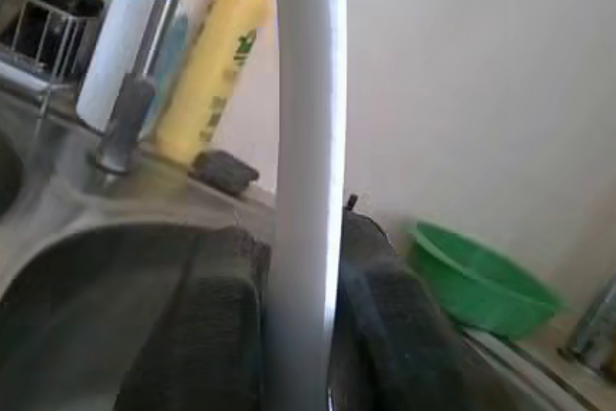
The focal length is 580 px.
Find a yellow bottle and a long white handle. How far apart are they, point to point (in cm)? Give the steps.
Yellow bottle: at (212, 46), depth ≈ 49.4 cm
Long white handle: at (304, 82), depth ≈ 7.2 cm
Difference across the image ≈ 12.1 cm
Depth difference = 49.4 − 7.2 = 42.2 cm
Distance = √(difference across the image² + depth difference²) = √(12.1² + 42.2²) = 43.9 cm
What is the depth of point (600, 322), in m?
0.492
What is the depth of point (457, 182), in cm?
55.6
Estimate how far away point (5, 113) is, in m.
0.471
